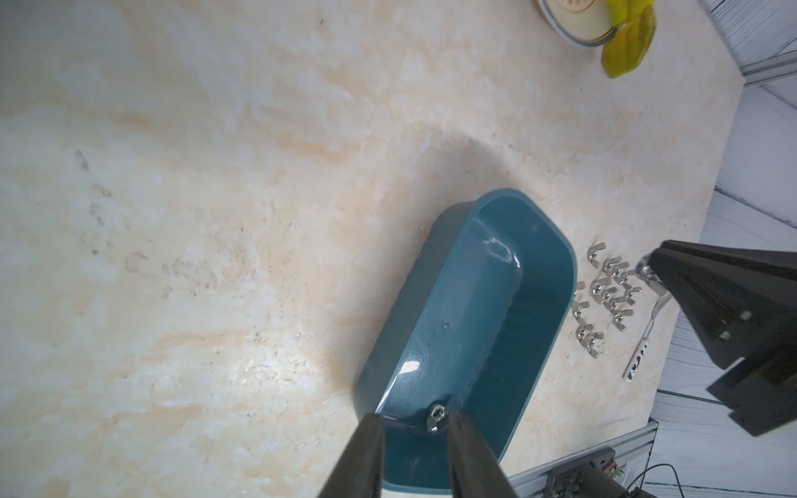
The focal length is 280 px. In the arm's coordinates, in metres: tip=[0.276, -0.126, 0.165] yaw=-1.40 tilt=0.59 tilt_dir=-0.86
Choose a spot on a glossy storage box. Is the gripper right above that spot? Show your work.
Glossy storage box: at (471, 327)
Spot straight below the gripper: (312, 296)
Gap right in the image ~ 0.165 m
Gap up in the image ~ -0.057 m
Image right, in the arm's axes = (cos(yaw), sin(yaw)) = (cos(-1.40), sin(-1.40)) = (0.170, -0.985)
Image up, in the arm's axes = (-sin(yaw), cos(yaw)) = (0.985, 0.170)
Move = gap right * image right + gap up * image up = 0.165 * (0.170, -0.985) + (-0.057) * (0.985, 0.170) = (-0.028, -0.172) m
New position = tip + move = (0.276, -0.126) + (-0.028, -0.172) = (0.248, -0.298) m
Length of the move = sqrt((-0.028)**2 + (-0.172)**2) = 0.174 m
Lined up (within 0.02 m)? 0.174 >= 0.02, so no
